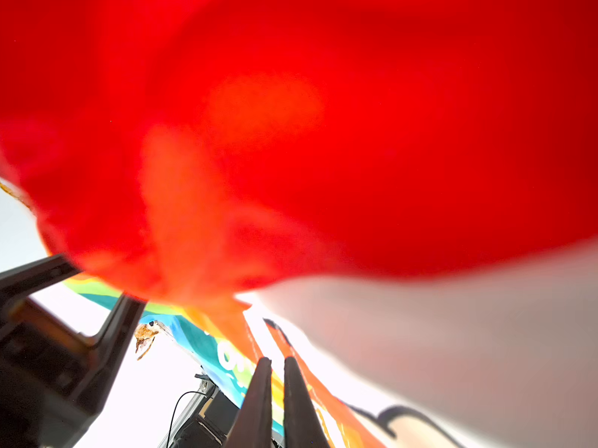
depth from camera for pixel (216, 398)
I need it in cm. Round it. 52cm, roughly.
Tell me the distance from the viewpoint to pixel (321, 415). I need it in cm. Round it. 13cm, roughly.
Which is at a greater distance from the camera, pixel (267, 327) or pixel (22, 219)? I'd go with pixel (22, 219).
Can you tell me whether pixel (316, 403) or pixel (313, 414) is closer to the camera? Pixel (313, 414) is closer.
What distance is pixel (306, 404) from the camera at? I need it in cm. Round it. It's roughly 7cm from the lens.
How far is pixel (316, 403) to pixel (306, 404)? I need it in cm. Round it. That's roughly 7cm.
